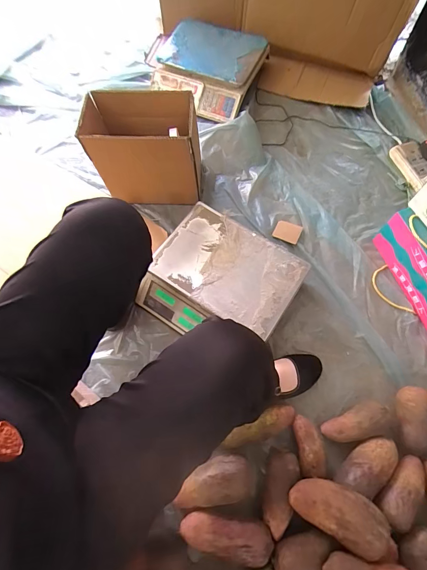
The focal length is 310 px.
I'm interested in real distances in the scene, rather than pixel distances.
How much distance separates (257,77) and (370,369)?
99.9cm

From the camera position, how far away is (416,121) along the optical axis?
1.019 m

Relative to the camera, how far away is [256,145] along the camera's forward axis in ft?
3.202

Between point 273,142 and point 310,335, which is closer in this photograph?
point 310,335

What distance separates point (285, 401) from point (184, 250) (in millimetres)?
429

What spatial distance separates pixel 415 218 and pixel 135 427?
0.758 metres

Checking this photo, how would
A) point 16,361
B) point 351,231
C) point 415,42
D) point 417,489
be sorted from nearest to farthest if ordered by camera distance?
point 16,361 → point 417,489 → point 351,231 → point 415,42

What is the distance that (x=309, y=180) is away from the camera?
0.959m

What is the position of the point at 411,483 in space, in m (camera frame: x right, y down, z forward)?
(0.391, 0.390, 0.616)

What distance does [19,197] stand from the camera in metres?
0.984

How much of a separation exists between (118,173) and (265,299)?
503 millimetres

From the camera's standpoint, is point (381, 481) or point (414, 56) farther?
point (414, 56)

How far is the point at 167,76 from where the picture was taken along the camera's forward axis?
1103 millimetres

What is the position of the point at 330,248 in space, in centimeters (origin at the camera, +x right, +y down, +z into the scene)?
(33.3, -10.4, 87.2)

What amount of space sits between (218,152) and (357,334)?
675 mm

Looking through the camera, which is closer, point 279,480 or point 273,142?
point 279,480

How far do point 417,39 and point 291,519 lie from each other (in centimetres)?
140.9

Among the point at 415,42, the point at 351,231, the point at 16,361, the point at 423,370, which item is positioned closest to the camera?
the point at 16,361

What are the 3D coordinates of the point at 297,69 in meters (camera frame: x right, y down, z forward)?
(0.304, -0.776, 1.091)

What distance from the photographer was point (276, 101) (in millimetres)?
1118

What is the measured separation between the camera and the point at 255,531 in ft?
1.959

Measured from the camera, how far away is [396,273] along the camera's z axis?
32.49 inches

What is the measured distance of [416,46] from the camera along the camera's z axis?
99.8 centimetres
